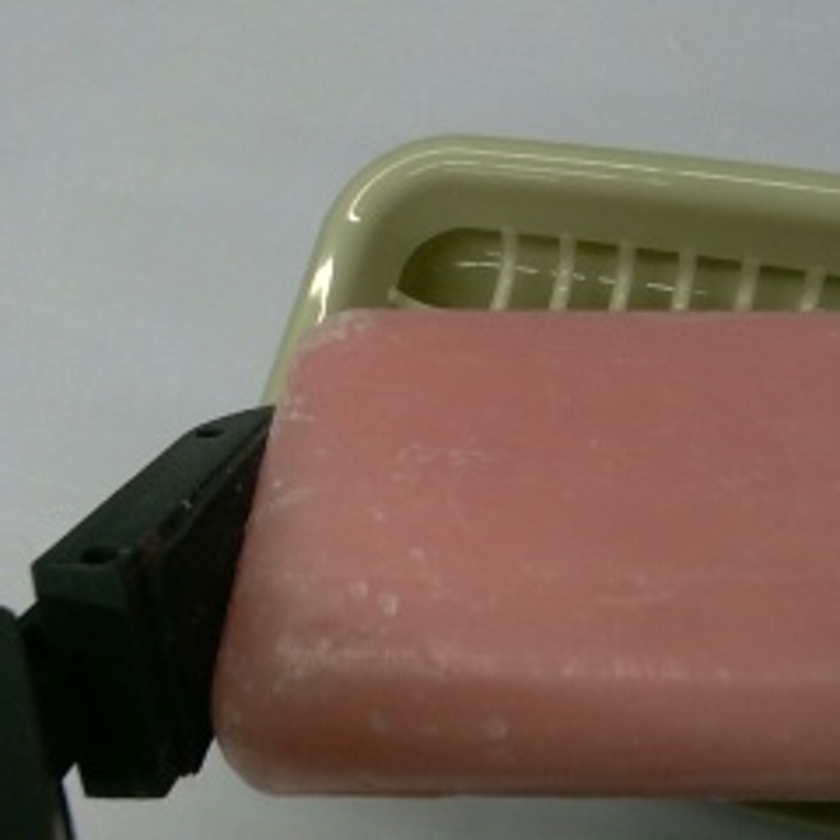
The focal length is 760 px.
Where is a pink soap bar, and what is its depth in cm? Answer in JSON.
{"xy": [624, 575], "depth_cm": 6.7}
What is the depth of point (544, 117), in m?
0.158
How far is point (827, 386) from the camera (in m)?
0.079
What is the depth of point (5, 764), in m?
0.050
